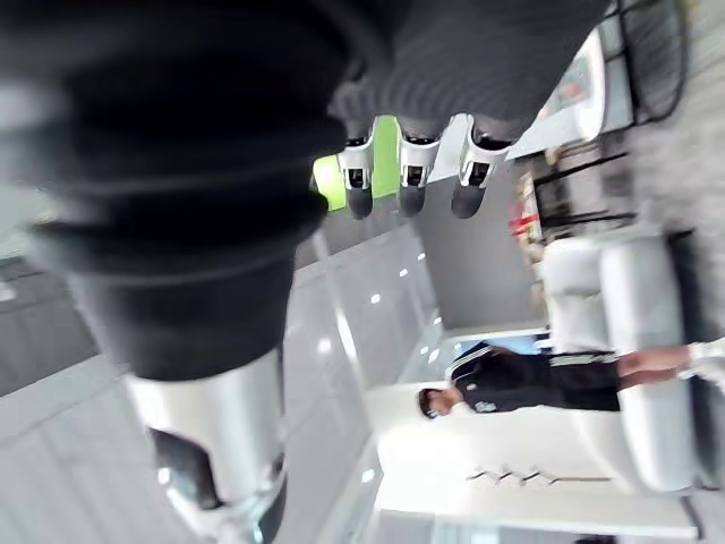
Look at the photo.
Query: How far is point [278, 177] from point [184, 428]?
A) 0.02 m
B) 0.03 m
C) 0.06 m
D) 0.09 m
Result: C
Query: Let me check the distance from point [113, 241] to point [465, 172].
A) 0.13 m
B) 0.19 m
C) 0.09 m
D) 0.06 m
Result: A
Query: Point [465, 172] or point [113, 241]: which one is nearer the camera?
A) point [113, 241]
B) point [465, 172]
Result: A
